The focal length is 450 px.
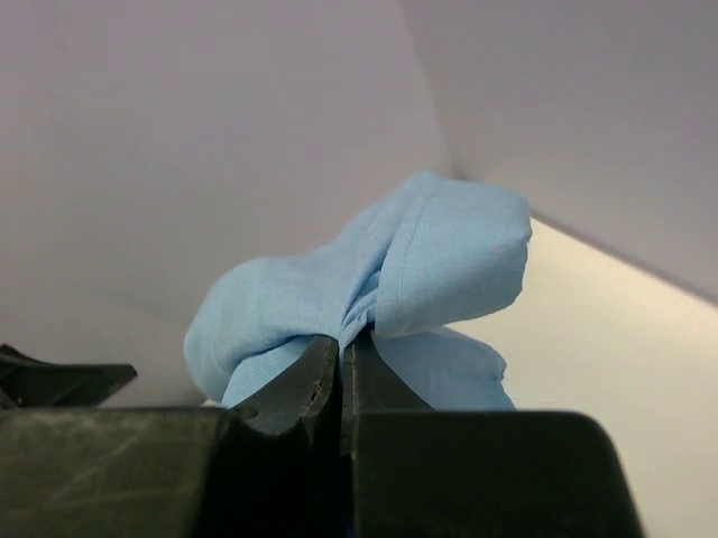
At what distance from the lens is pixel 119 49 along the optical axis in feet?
1.707

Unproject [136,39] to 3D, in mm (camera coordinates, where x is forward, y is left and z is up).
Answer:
(524, 269, 278)

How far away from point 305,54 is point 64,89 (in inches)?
12.18

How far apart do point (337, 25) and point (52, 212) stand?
463mm

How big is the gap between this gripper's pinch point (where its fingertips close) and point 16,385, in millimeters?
327

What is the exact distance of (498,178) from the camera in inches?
30.59

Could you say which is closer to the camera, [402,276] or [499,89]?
[402,276]

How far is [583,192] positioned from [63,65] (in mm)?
673

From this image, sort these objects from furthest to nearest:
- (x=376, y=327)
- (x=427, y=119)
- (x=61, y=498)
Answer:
(x=427, y=119) > (x=376, y=327) > (x=61, y=498)

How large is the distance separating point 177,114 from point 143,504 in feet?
2.101

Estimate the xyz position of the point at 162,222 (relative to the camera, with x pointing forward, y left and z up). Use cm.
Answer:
(63.7, 28.7, 7.2)

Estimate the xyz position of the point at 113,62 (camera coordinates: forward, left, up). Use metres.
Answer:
(0.523, 0.295, 0.251)

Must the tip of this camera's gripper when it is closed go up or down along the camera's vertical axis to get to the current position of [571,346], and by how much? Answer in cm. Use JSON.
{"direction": "down", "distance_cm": 7.7}

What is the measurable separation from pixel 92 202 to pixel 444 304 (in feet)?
1.943

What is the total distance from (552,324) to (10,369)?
1.937 ft

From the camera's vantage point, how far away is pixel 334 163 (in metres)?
0.740

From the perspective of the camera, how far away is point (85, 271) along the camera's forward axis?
2.012 ft

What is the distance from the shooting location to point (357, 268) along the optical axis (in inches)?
5.60

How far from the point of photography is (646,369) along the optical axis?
1.691 feet

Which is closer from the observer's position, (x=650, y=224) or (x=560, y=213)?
(x=650, y=224)

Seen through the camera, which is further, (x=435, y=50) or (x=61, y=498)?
(x=435, y=50)

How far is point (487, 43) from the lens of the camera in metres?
0.569

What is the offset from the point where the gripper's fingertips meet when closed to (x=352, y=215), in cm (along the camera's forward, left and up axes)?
(65.9, 1.0, 12.2)

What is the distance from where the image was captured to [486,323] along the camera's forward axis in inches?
25.31

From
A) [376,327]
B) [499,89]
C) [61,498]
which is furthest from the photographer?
[499,89]

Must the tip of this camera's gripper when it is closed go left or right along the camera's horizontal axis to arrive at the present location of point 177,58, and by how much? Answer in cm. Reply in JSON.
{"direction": "left", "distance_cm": 22.6}

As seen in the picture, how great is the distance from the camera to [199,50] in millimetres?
563
